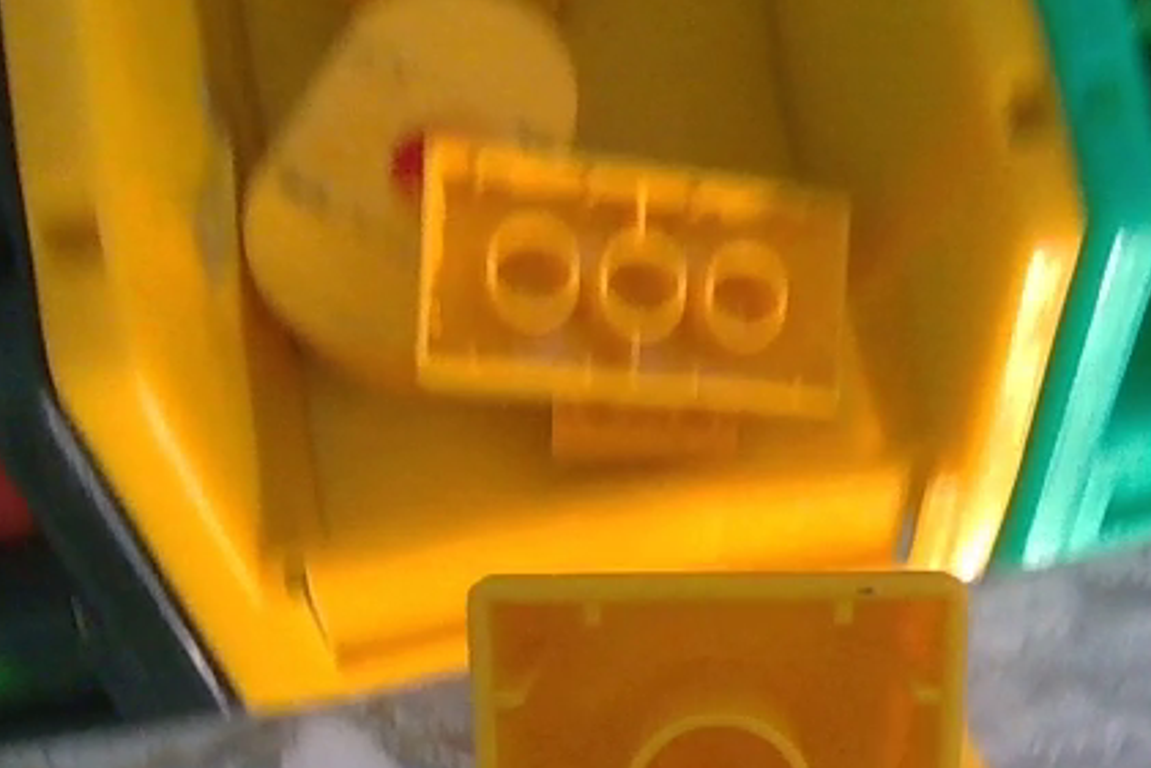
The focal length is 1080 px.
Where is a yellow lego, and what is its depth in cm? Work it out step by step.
Position in the image: (583, 280)
Opposite edges: (425, 264), (845, 291)
Apparent size = √((845 - 425)² + (291 - 264)²) = 421 px
Real size ≈ 6.2 cm
Depth = focal length × real size / apparent size = 1080 × 6.2 / 421 = 15.9 cm
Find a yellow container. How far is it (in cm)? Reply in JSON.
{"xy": [766, 34], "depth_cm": 20.8}
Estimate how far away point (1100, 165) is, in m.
0.133
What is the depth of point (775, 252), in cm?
16.3
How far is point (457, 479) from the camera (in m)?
0.194
